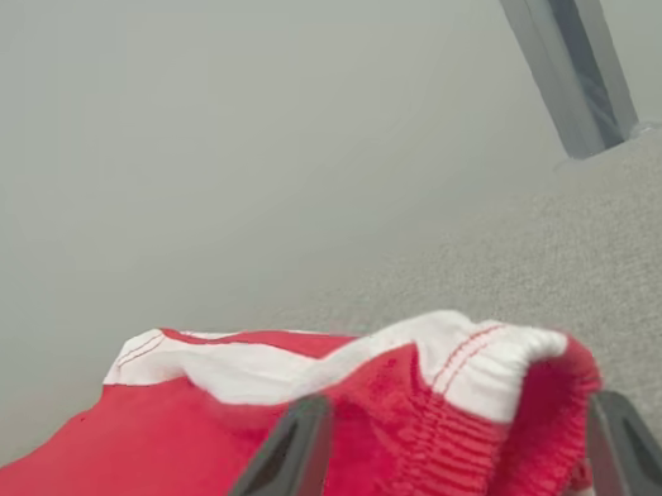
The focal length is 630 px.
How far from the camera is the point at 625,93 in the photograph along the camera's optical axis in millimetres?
545

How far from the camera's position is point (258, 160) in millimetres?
670

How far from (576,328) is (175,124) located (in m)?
0.562

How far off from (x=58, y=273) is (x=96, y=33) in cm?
30.9

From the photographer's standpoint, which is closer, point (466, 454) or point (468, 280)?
point (466, 454)

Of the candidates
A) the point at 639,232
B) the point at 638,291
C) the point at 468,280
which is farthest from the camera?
the point at 468,280

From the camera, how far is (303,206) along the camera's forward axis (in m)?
0.686

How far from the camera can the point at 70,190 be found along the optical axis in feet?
2.459

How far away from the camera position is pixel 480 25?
21.64 inches

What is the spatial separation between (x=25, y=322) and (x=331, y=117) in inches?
20.59

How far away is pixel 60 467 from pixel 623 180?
276 millimetres

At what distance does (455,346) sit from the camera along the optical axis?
0.390 ft

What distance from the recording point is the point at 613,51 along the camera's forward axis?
53.1cm

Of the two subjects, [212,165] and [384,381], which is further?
[212,165]

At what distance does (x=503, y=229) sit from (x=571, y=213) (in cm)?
3.2

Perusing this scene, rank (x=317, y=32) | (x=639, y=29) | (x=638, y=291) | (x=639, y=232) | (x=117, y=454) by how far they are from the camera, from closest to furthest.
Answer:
(x=638, y=291) → (x=639, y=232) → (x=117, y=454) → (x=639, y=29) → (x=317, y=32)

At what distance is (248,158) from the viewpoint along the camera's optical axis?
673 millimetres

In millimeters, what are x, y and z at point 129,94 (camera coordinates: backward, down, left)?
(-671, -142, 188)

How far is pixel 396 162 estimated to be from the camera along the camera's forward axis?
63.2 cm

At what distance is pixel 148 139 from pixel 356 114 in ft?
0.710

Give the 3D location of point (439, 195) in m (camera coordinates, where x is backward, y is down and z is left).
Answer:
(-0.637, -0.053, -0.108)

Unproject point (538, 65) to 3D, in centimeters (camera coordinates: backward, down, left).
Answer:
(-55.4, -16.0, -18.1)

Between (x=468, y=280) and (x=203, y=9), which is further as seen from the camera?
(x=203, y=9)
